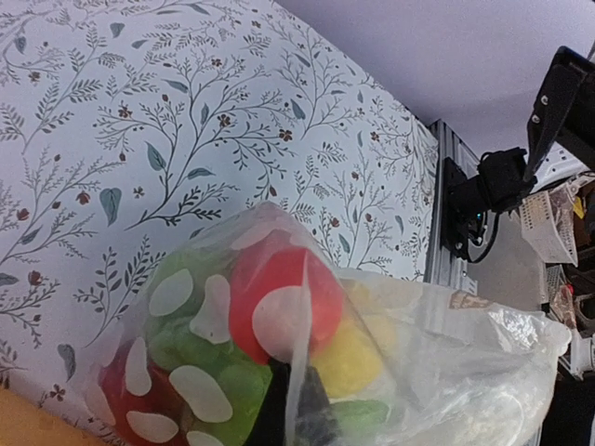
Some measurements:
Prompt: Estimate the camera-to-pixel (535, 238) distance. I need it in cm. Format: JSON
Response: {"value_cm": 65.5}

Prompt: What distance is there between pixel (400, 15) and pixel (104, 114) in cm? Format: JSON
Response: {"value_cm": 50.0}

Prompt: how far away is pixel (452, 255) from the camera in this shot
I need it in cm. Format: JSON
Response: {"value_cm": 45.5}

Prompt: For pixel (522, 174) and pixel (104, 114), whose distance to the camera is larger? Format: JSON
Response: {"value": "pixel (522, 174)"}

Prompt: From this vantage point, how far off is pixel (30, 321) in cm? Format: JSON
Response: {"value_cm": 17.0}

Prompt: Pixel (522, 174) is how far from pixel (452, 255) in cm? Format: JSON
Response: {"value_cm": 16.9}

